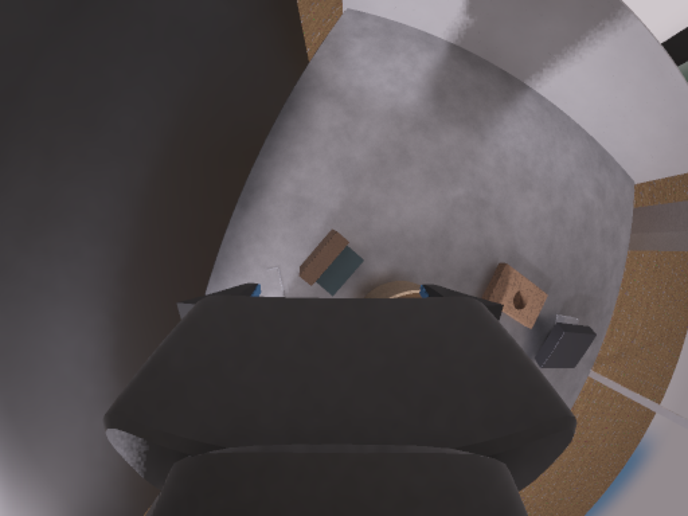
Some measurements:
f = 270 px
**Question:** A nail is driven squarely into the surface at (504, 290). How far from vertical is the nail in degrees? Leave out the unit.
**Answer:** 0

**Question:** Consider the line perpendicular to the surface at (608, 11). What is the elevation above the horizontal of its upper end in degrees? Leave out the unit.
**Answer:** 0

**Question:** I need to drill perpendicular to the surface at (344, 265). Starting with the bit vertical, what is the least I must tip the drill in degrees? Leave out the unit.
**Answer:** 0

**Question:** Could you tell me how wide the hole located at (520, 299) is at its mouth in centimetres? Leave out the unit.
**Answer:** 4

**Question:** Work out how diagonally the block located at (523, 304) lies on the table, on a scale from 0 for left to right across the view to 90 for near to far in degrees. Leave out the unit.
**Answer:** 29

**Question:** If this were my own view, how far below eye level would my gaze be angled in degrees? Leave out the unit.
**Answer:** 88

